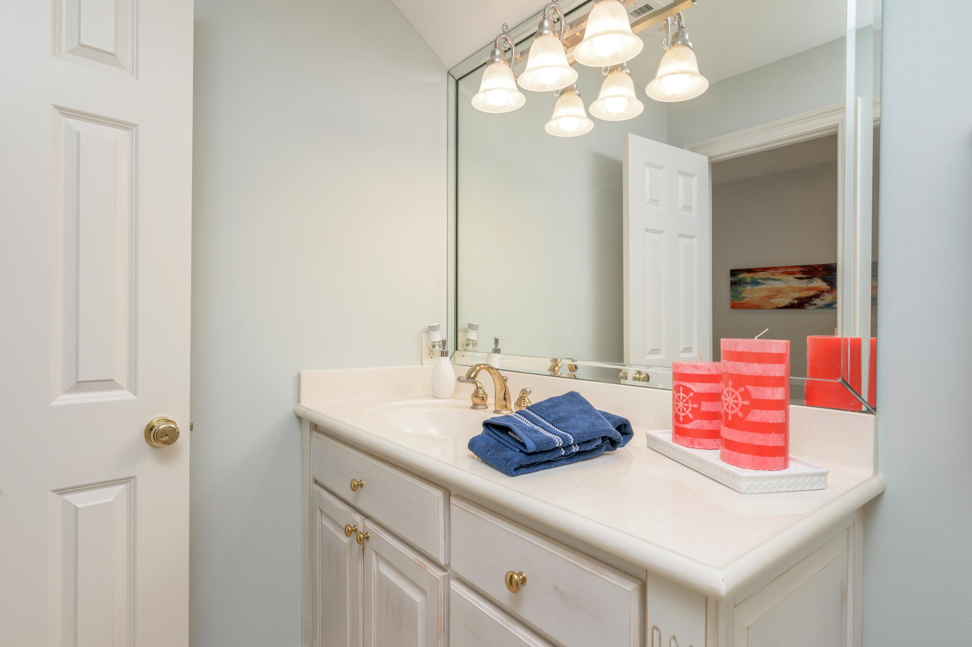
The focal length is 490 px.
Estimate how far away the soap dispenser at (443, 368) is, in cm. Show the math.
Edges: (444, 339), (443, 398)
Actual size ≈ 20.1 cm
Size in pixels = √((444 - 443)² + (398 - 339)²) = 59 px
Depth = focal length · actual size / size in pixels = 490 · 20.1 / 59 = 166.9 cm
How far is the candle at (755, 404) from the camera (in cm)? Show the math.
Edges: (755, 338), (754, 469)
Actual size ≈ 22.0 cm
Size in pixels = √((755 - 754)² + (469 - 338)²) = 131 px
Depth = focal length · actual size / size in pixels = 490 · 22.0 / 131 = 82.3 cm
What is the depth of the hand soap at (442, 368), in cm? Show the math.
Edges: (444, 339), (443, 398)
Actual size ≈ 19.9 cm
Size in pixels = √((444 - 443)² + (398 - 339)²) = 59 px
Depth = focal length · actual size / size in pixels = 490 · 19.9 / 59 = 165.3 cm
